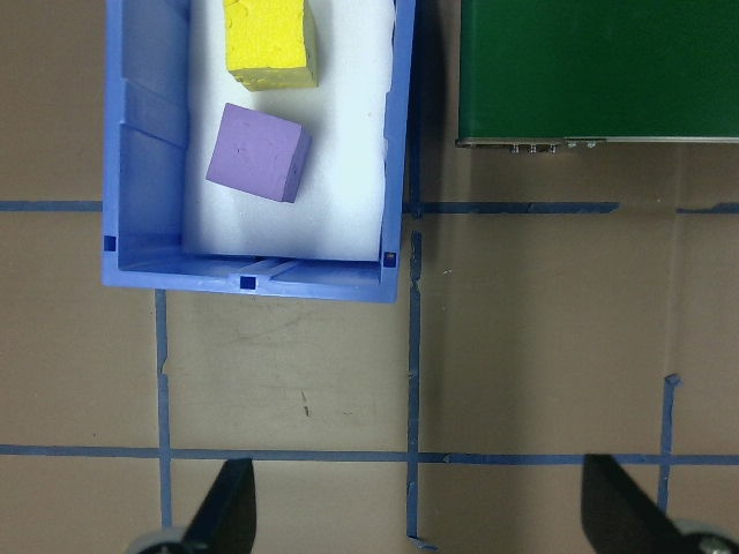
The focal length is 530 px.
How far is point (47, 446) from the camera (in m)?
0.533
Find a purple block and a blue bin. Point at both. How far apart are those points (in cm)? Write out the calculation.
Purple block: at (260, 152), depth ≈ 40.8 cm
Blue bin: at (147, 133), depth ≈ 39.8 cm
Offset across the image ≈ 8.3 cm
Depth offset = 40.8 − 39.8 = 1.0 cm
Total distance = √(offset across the image² + depth offset²) = √(8.3² + 1.0²) = 8.4 cm
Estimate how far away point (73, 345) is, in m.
0.520
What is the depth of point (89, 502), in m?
0.538
